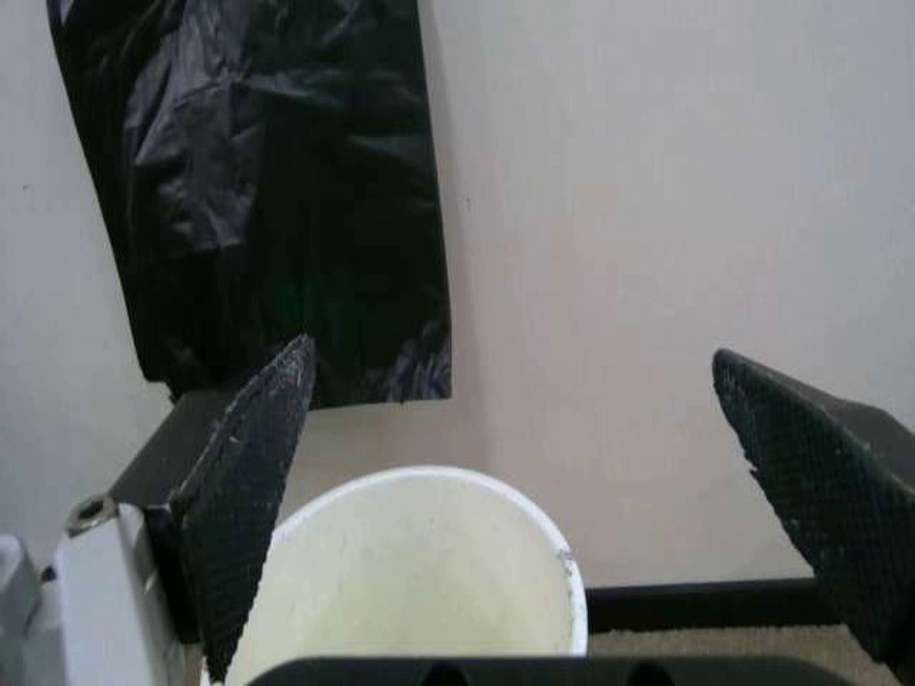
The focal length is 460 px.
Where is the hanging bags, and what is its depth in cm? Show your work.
Location: (259, 185)
Edge pixels: (101, 213), (436, 180)
Size in the image = √((436 - 101)² + (213 - 180)²) = 337 px
Physical size ≈ 32.8 cm
Distance = focal length · physical size / size in the image = 460 · 32.8 / 337 = 44.8 cm
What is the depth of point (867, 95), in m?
0.438
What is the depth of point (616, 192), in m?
0.476
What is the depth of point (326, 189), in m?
0.431
